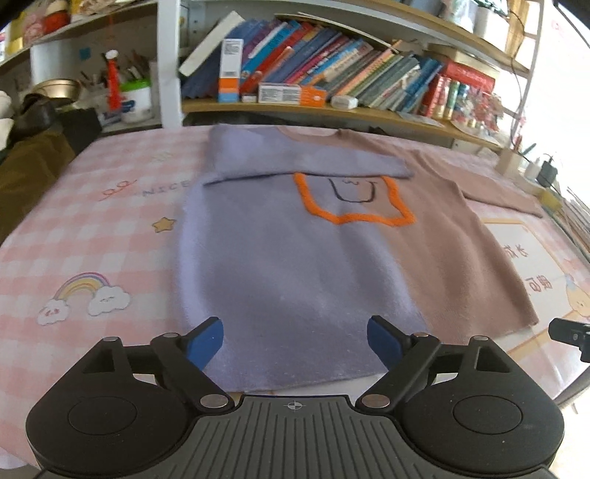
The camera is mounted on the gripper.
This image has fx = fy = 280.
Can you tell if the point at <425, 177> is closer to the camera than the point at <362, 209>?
No.
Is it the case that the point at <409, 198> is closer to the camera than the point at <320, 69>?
Yes.
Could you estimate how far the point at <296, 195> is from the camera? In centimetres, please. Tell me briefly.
The camera sees the point at <296, 195> at a depth of 30.9 cm.
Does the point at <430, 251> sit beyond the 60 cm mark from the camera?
No.
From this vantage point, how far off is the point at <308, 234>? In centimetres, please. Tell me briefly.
Measured from the camera, the point at <308, 234> is 26.2 cm away.
